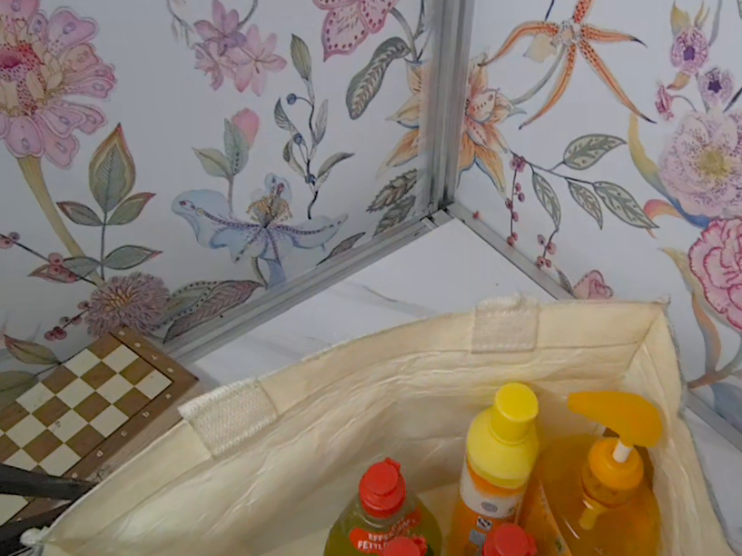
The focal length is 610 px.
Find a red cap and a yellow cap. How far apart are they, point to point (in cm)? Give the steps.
Red cap: pixel (510, 548), depth ~ 35.6 cm
Yellow cap: pixel (504, 431), depth ~ 38.2 cm
Offset across the image ~ 6.0 cm
Depth offset = 38.2 - 35.6 = 2.6 cm
Distance = sqrt(offset across the image**2 + depth offset**2) = sqrt(6.0**2 + 2.6**2) = 6.5 cm
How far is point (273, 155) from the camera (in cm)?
68.9
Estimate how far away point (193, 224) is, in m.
0.674
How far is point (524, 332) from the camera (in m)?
0.358
